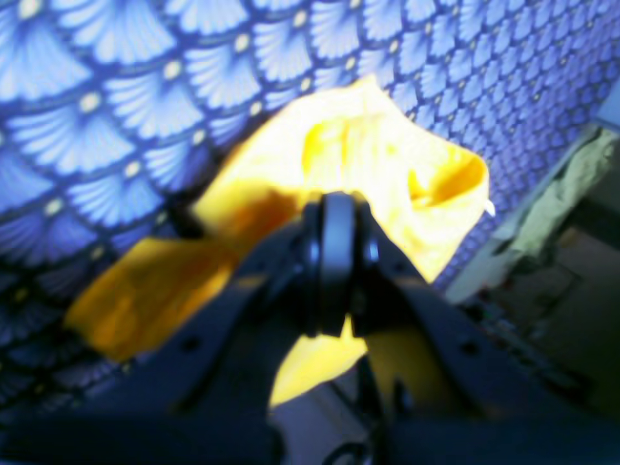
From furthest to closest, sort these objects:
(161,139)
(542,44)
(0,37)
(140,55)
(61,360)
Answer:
(542,44) → (61,360) → (161,139) → (140,55) → (0,37)

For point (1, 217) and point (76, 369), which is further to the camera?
point (76, 369)

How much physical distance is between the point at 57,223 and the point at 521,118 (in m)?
0.415

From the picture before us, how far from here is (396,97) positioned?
21.4 cm

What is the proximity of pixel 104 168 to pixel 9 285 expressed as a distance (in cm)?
5.6

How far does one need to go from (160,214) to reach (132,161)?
1.07 inches

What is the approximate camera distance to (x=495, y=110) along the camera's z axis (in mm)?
315

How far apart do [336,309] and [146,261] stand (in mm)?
91

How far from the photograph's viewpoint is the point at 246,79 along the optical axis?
145 millimetres

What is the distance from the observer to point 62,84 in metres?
0.109

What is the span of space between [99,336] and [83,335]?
0.54 inches

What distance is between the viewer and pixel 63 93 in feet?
0.362

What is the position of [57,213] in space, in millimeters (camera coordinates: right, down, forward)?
(-90, -7, 130)

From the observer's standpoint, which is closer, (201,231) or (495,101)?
(201,231)

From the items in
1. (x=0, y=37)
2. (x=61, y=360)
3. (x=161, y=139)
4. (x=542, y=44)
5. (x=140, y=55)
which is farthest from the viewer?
(x=542, y=44)

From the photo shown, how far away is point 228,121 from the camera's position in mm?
151

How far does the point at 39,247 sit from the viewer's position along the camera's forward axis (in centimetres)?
13.2

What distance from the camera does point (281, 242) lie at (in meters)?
0.099

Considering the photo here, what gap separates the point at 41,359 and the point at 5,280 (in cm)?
5.0

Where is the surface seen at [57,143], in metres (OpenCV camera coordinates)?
(-0.081, -0.029, 0.117)

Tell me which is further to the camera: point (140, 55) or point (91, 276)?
point (91, 276)

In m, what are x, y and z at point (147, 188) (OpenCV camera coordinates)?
(-0.066, -0.018, 0.146)

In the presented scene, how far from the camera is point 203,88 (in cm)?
13.6
